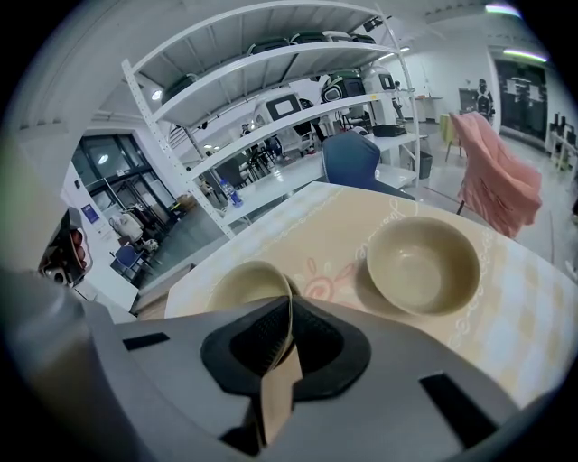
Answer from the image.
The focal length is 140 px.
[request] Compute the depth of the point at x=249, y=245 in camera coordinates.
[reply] I'd say 327 millimeters.
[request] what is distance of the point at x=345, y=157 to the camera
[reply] Roughly 803 millimeters.
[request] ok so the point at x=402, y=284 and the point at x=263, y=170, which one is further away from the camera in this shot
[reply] The point at x=263, y=170 is further away.
